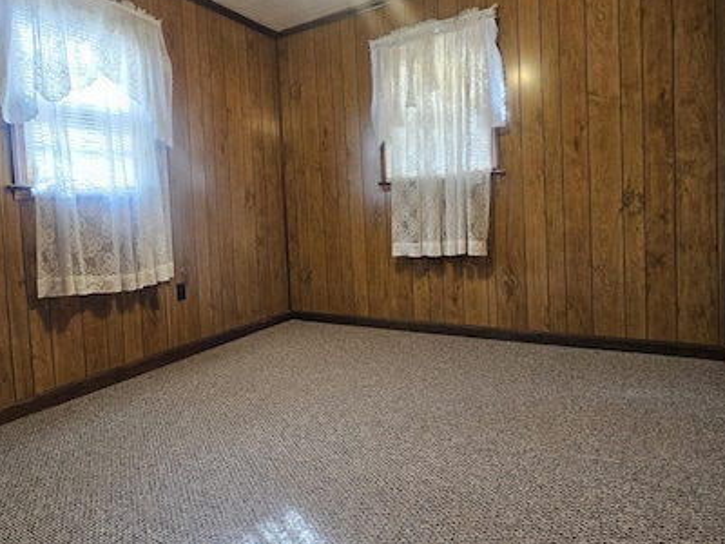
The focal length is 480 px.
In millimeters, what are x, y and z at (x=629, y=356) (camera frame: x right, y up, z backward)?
(1440, -443, -2828)

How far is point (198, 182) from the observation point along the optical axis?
309 centimetres

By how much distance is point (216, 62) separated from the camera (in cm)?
319

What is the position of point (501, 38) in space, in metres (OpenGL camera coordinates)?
(0.85, 1.46, -2.98)

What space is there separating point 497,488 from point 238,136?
2.82 metres

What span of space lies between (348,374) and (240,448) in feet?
3.01

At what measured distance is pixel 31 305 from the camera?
2.13 metres

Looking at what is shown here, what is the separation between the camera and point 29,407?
2.12 m

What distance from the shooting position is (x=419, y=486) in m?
1.54

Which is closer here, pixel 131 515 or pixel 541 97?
pixel 131 515

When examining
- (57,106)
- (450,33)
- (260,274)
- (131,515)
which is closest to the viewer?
(131,515)

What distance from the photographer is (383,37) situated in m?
3.28

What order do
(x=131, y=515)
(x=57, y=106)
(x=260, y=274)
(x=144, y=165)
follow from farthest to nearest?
(x=260, y=274) > (x=144, y=165) > (x=57, y=106) > (x=131, y=515)

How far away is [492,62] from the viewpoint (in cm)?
294

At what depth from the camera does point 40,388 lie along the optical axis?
2.18 meters

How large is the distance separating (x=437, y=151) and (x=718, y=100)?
144 centimetres

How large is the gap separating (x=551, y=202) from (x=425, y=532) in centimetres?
222

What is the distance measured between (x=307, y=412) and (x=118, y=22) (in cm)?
223

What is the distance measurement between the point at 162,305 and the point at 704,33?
3297 millimetres

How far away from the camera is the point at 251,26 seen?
346cm

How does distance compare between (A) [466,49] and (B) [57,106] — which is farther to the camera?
(A) [466,49]

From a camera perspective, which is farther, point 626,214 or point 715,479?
point 626,214

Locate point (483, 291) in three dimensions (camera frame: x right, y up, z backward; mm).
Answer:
(767, -108, -3252)
